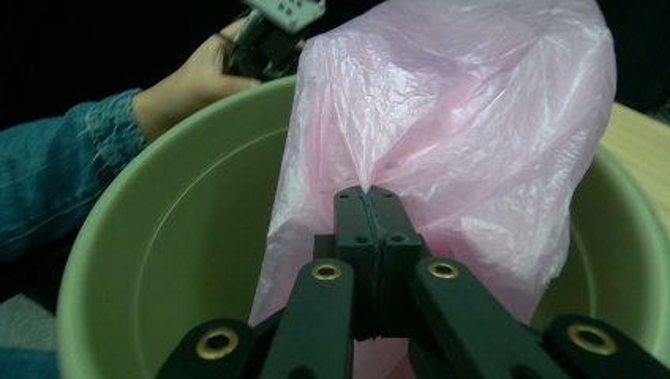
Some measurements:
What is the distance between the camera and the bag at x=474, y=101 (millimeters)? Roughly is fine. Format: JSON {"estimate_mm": 129}
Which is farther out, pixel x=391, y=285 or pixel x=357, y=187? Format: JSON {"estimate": "pixel x=357, y=187"}
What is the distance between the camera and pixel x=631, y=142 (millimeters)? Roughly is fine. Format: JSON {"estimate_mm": 440}
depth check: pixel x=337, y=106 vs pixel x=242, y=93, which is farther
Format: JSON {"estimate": "pixel x=242, y=93"}
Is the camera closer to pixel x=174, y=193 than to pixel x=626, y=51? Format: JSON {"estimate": true}
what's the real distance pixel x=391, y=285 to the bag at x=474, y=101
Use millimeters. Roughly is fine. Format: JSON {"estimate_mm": 84}
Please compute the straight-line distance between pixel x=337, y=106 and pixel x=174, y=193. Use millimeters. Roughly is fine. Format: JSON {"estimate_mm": 105}
